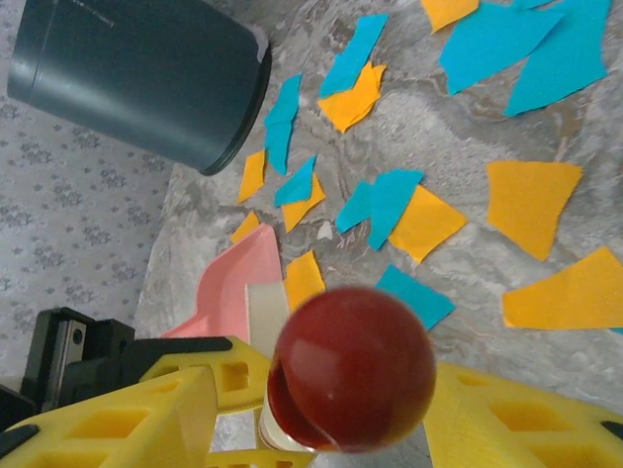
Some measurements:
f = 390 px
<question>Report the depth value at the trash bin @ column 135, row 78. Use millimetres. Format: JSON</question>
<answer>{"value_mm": 454}</answer>
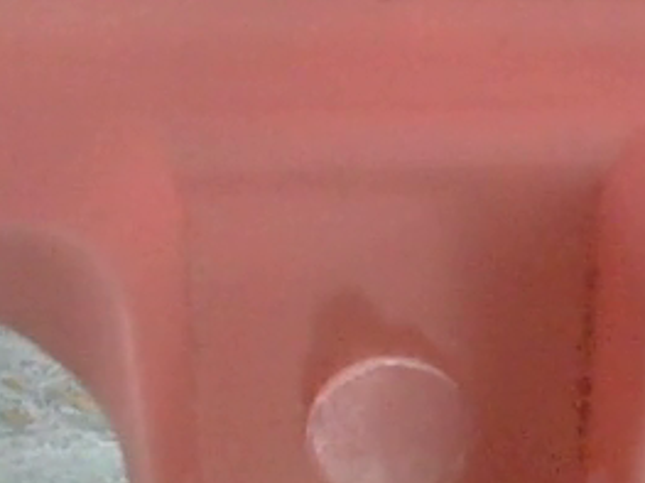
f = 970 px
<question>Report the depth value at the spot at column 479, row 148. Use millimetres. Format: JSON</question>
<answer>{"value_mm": 50}</answer>
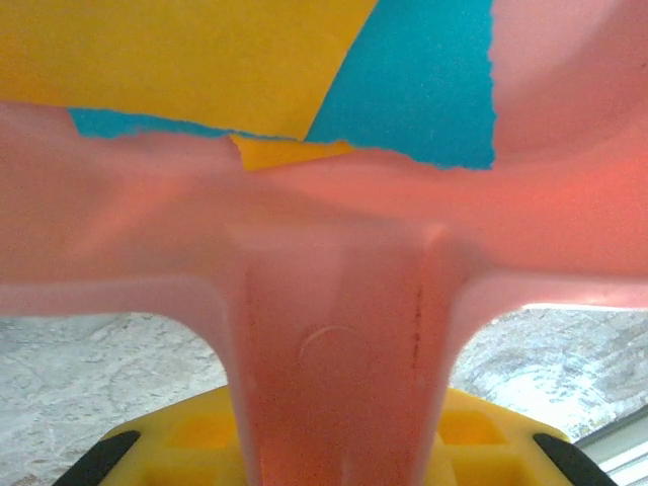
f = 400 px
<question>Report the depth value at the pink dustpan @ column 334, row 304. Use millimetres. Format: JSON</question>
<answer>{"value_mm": 54}</answer>
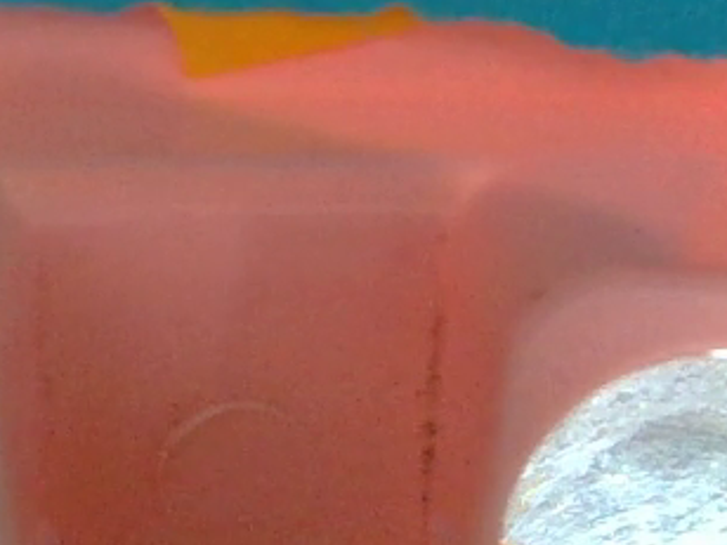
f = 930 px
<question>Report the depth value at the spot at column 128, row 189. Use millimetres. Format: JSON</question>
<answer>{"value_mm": 54}</answer>
